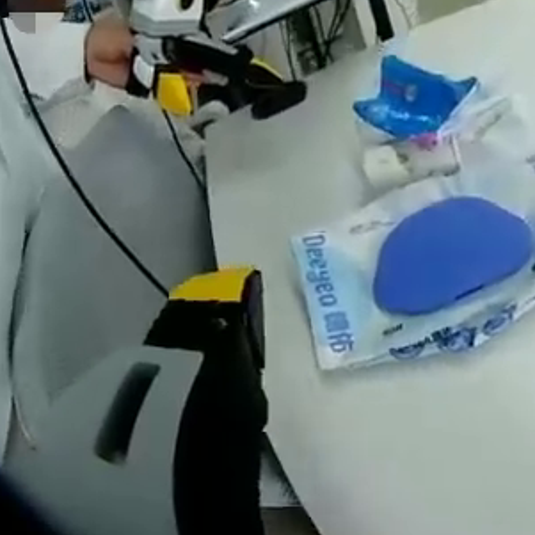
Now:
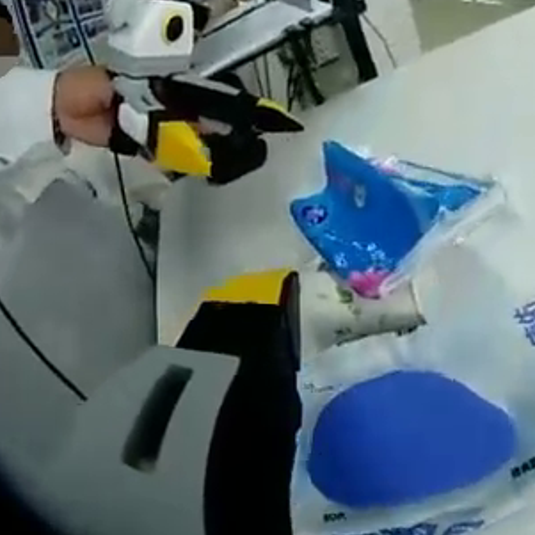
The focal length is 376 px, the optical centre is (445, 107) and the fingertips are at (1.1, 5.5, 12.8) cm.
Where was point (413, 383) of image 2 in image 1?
[456, 208]
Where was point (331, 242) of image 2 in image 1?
[393, 121]
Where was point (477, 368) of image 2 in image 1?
[503, 193]
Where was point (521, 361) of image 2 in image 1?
[533, 187]
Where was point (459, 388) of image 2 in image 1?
[490, 207]
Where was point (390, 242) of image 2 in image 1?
[439, 114]
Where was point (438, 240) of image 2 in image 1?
[472, 109]
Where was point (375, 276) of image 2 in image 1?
[429, 134]
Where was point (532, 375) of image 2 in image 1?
out of view
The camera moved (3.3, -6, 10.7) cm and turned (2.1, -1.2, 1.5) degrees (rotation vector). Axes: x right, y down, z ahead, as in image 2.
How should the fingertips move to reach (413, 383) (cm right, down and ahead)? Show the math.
Match in image 1: (456, 208)
Lens distortion: too large to triangulate
Estimated depth ≈ 15.3 cm
Right of the camera ≈ -1.7 cm
Down from the camera ≈ 14.1 cm
Offset = (right, down, depth) − fingertips = (-1.7, 14.1, 15.3) − (1.1, 5.5, 12.8) = (-2.8, 8.6, 2.5) cm
If I closed now, would that point be between the fingertips? no
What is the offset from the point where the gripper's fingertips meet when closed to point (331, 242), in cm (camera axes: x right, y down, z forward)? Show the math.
Match in image 1: (393, 121)
Lens distortion: too large to triangulate
Estimated depth ≈ 22.1 cm
Right of the camera ≈ -7.3 cm
Down from the camera ≈ 8.7 cm
Offset = (right, down, depth) − fingertips = (-7.3, 8.7, 22.1) − (1.1, 5.5, 12.8) = (-8.4, 3.2, 9.3) cm
If I closed now, would that point be between the fingertips? no
